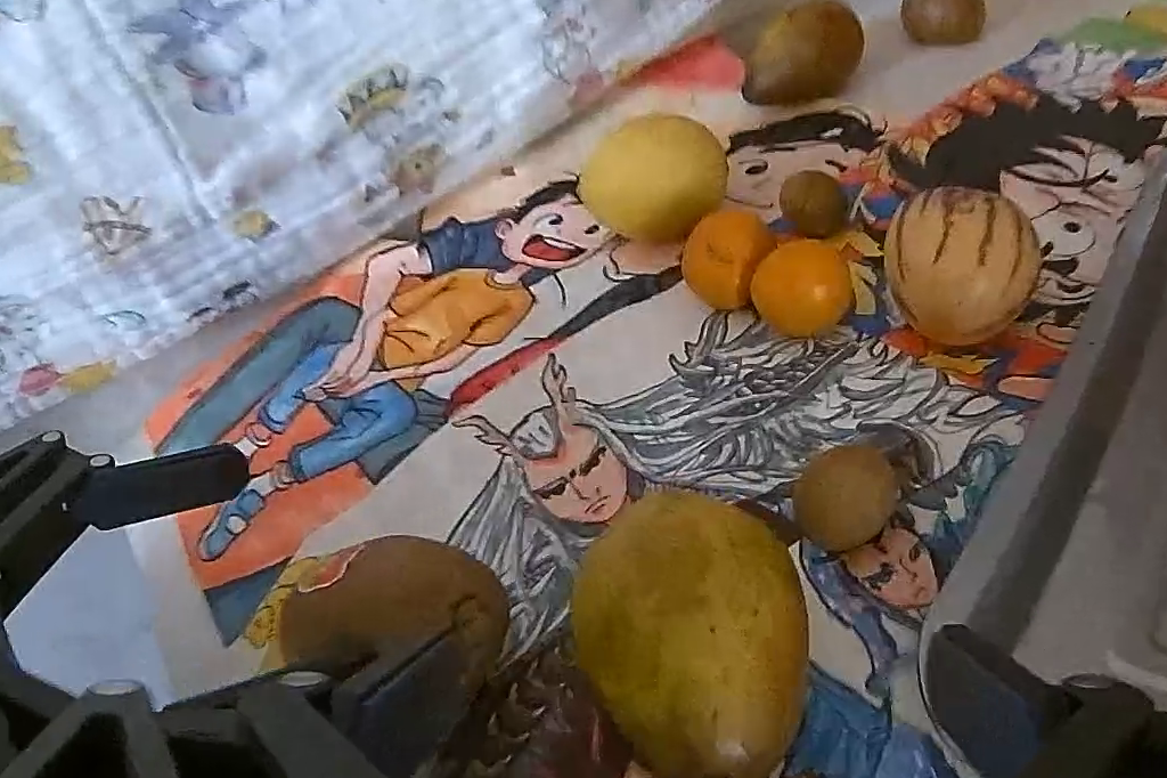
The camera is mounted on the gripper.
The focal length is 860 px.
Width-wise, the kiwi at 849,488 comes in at 0.030 meters.
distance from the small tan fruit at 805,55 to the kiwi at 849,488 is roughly 0.273 meters
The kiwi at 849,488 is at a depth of 0.223 meters.
